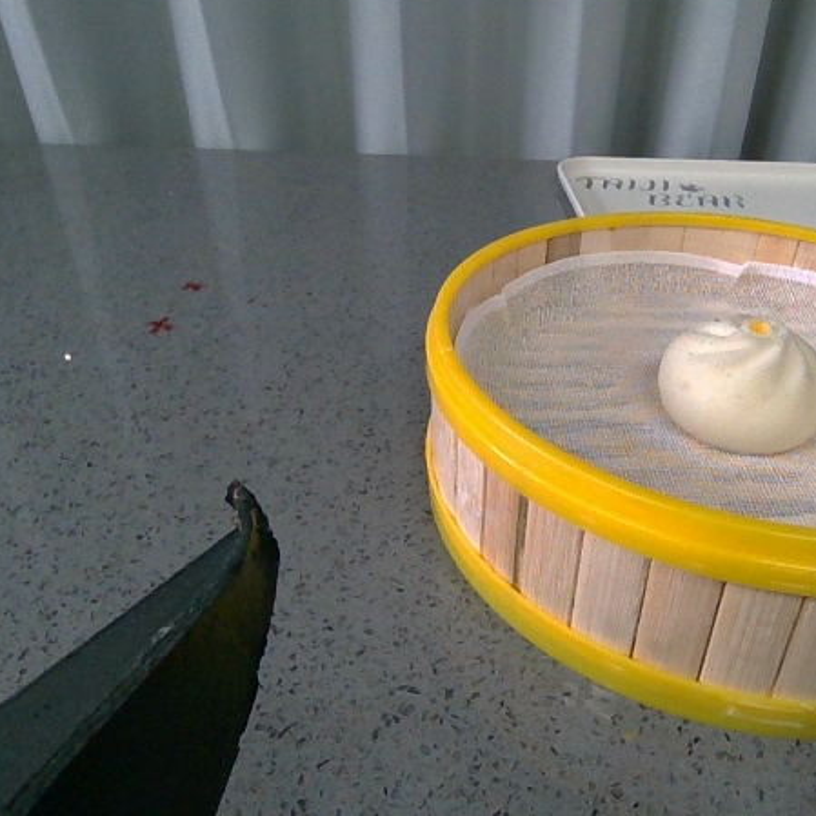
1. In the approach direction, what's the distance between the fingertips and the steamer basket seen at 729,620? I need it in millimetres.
45 millimetres
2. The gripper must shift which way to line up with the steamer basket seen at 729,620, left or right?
right
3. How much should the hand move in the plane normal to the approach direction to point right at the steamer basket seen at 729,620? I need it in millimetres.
right by 44 millimetres, then down by 65 millimetres
